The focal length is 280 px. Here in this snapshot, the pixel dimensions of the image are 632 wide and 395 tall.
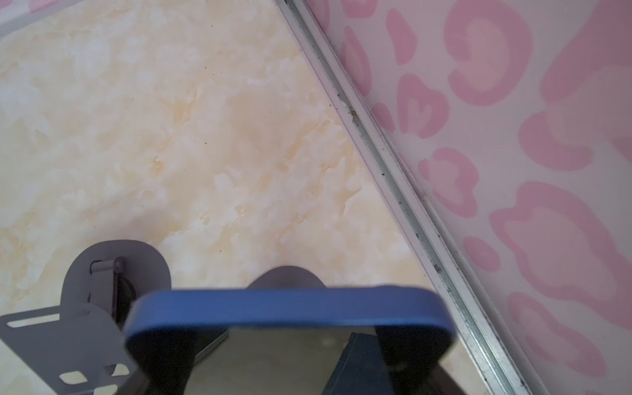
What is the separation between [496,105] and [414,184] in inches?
4.66

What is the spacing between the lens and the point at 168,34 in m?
0.234

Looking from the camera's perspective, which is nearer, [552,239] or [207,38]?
[552,239]

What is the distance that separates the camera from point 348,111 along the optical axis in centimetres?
29.1

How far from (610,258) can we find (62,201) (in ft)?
1.196

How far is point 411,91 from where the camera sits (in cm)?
24.0

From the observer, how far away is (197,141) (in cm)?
22.1

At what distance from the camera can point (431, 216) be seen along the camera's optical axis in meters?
0.290

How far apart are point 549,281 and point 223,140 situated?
0.259 metres

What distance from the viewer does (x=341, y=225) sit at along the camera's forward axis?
22.4 cm

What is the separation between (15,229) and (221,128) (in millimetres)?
178

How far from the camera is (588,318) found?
0.200 m

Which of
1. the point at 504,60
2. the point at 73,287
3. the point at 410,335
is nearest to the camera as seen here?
the point at 410,335

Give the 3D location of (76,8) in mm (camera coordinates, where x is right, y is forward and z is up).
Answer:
(-221, 229, 164)

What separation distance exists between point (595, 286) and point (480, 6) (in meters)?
0.167

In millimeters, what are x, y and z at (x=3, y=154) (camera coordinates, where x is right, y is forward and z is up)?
(-259, 201, 34)

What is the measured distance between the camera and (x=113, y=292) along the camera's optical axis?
0.181 metres

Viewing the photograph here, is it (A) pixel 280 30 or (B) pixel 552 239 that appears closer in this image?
(B) pixel 552 239

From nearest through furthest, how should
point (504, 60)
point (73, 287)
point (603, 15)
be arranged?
1. point (603, 15)
2. point (504, 60)
3. point (73, 287)

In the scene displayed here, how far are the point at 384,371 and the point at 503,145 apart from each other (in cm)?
16.9

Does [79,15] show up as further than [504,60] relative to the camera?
Yes

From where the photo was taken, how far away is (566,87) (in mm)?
147

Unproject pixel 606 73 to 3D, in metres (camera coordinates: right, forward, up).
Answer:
(0.123, 0.133, 0.050)
